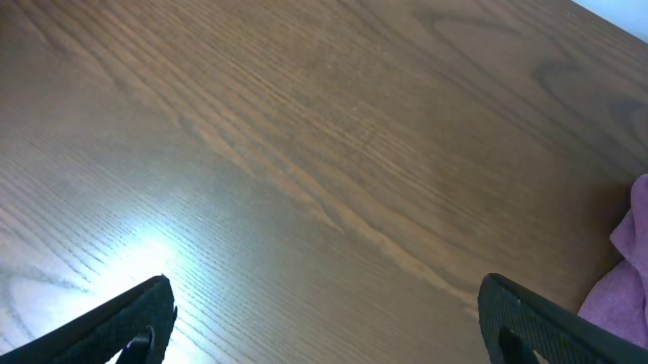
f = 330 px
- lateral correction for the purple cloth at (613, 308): right
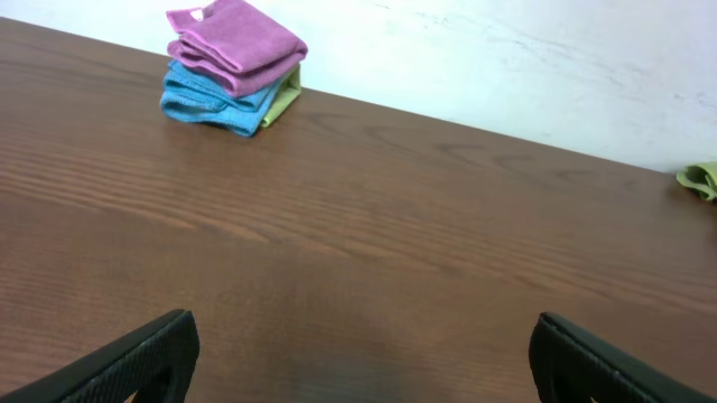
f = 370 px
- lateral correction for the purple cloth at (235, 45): left
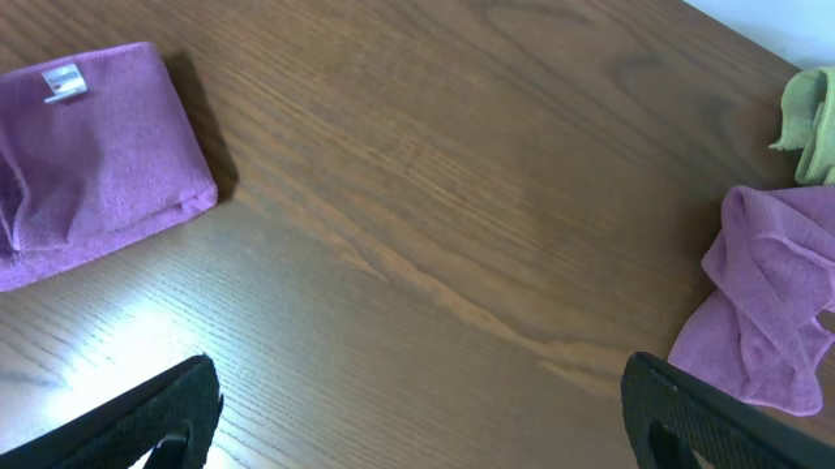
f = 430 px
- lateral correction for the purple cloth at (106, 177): left
